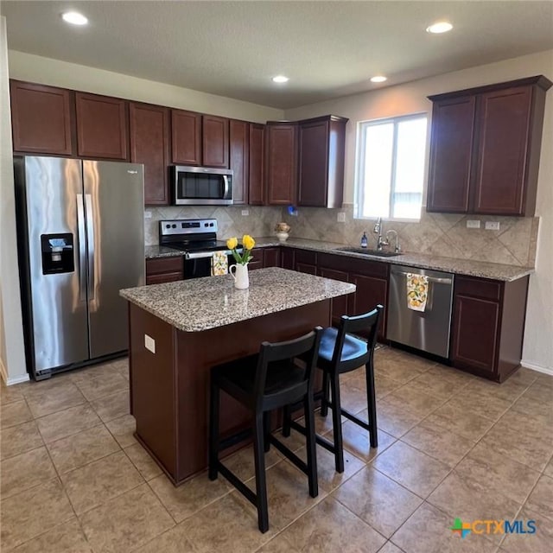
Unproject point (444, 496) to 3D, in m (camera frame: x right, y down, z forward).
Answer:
(0.84, 1.11, 2.06)

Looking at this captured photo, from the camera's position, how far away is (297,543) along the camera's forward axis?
5.79 feet

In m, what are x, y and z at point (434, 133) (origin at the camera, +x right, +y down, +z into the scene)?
(1.45, -1.32, 3.78)

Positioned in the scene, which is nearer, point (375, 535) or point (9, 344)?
point (375, 535)

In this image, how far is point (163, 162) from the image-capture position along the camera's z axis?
425 cm

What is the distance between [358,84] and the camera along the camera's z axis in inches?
171

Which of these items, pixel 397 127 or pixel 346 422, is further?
pixel 397 127

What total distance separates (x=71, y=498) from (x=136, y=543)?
49cm

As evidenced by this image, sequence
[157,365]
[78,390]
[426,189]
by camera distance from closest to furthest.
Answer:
[157,365], [78,390], [426,189]

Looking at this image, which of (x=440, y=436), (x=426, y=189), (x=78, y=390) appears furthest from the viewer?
(x=426, y=189)

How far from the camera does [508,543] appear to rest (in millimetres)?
1789

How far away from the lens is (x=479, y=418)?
2.80 metres

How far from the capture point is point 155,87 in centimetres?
444

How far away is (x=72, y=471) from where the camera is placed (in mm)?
2207

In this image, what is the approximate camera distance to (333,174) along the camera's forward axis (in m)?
4.92

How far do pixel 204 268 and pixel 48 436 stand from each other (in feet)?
7.03

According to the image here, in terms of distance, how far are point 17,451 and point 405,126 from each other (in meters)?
4.41

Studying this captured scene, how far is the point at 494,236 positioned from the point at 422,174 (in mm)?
987

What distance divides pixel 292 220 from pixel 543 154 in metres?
3.11

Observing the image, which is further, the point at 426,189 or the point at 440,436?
the point at 426,189

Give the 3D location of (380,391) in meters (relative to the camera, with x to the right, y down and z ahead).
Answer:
(0.81, 0.90, 3.18)

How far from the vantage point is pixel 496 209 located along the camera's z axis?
11.2 feet

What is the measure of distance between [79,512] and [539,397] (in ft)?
10.4
